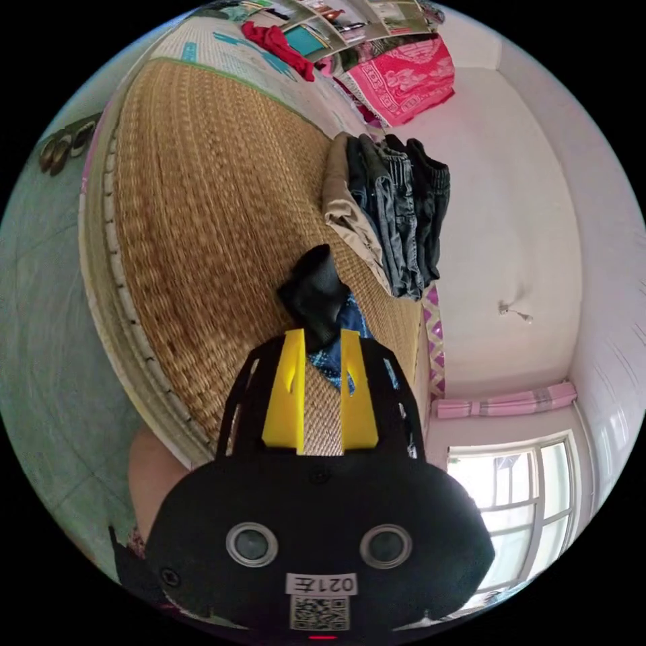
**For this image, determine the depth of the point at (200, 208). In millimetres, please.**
roughly 110 millimetres

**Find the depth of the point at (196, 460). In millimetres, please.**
roughly 102 millimetres

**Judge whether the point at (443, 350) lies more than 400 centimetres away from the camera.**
no

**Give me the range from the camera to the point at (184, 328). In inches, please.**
roughly 3.8 inches

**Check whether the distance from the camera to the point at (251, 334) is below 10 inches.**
yes

